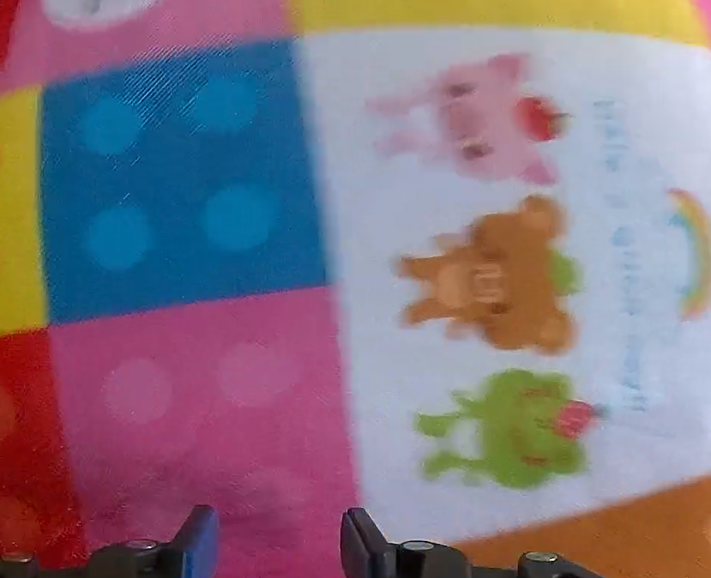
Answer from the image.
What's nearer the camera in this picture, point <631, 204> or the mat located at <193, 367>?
mat located at <193, 367>
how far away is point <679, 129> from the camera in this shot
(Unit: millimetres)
212
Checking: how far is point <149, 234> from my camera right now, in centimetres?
18.0
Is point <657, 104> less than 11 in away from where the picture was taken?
yep
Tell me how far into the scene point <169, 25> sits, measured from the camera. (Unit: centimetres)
19.6
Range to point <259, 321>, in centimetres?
18.2
